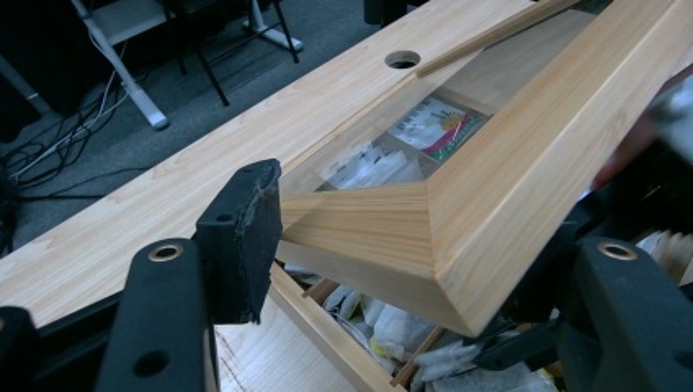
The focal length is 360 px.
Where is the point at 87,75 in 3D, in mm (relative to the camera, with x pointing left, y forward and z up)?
(1349, 1829, 627)

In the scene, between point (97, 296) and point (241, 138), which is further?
point (241, 138)

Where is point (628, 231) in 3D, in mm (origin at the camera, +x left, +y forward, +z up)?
(-94, 118, -12)

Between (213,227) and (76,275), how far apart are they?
34.1 cm

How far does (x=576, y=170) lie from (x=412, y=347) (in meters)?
0.151

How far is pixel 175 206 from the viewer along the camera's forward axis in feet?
1.217

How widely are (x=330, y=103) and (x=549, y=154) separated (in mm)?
398

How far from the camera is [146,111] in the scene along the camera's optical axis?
1.636 m

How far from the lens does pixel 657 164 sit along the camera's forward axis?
12.2 cm

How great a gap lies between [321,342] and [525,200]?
0.631 ft

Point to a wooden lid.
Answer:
[458,203]

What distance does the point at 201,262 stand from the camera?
0.268 feet

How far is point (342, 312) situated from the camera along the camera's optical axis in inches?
8.27

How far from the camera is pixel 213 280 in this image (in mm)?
82

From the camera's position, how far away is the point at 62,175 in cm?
146.6

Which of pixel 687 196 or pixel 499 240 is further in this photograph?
pixel 687 196

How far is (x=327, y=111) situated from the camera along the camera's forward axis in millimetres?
443

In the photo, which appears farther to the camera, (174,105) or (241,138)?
(174,105)
